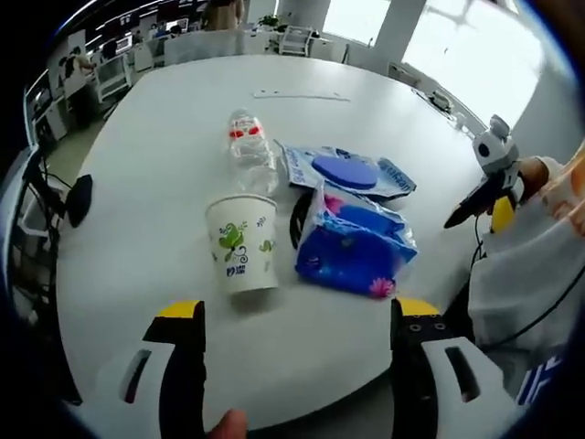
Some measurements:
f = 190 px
Q1. Do you know how wide the paper cup seen at x=241, y=243 is?
A1. 56 millimeters, roughly.

Q2. How far away from the viewer does the white round table seen at x=147, y=165 sit?
A2. About 238 millimeters from the camera.

